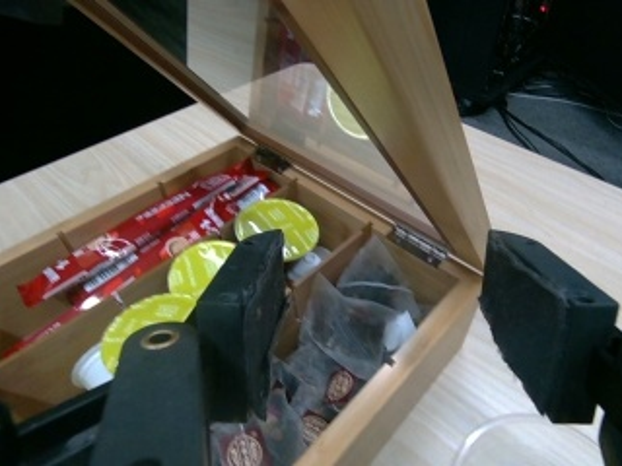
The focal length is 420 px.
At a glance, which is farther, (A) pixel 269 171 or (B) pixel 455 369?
(A) pixel 269 171

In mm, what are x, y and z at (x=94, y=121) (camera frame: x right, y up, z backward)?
(-503, 261, -1028)

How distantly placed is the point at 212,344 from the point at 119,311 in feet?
0.646

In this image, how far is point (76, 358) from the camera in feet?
0.788

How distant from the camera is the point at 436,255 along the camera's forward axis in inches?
9.79

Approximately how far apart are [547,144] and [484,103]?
296 mm

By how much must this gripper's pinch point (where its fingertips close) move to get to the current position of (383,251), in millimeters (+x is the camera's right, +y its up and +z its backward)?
(24, -4, -133)

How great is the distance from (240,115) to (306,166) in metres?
0.059

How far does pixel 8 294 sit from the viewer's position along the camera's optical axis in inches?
10.68

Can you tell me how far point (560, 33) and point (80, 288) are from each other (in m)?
2.102

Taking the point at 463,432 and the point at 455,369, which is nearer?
the point at 463,432

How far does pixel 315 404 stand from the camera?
22.2 cm

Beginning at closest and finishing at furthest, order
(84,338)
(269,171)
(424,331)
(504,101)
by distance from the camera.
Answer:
(424,331) < (84,338) < (269,171) < (504,101)

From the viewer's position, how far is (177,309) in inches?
8.89

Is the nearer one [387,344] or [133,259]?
[387,344]

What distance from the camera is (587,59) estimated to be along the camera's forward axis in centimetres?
160.1

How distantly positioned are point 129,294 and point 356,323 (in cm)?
12.9

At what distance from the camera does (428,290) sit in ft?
0.846

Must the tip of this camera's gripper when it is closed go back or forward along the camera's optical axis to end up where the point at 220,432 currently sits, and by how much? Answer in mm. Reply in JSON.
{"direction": "forward", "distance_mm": 83}

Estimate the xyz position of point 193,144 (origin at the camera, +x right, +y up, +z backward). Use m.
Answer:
(-0.129, 0.098, -0.482)

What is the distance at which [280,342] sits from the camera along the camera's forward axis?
0.253 m

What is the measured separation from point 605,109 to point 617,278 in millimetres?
1832

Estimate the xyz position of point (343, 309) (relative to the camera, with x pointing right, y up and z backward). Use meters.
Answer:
(0.018, -0.041, -0.228)

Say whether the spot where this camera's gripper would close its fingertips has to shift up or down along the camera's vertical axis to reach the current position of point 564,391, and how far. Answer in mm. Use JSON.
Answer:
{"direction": "down", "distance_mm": 20}

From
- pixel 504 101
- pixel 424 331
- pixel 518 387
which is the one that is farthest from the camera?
pixel 504 101

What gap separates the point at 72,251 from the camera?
0.283 metres

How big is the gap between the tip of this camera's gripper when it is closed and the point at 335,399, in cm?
12.1
